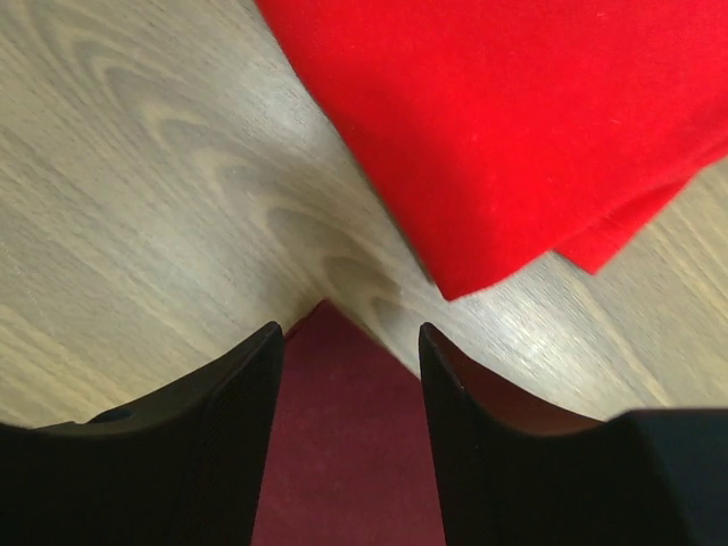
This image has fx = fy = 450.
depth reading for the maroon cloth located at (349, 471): 7 in
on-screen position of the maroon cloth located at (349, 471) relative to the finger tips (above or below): below
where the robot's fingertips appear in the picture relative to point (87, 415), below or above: above
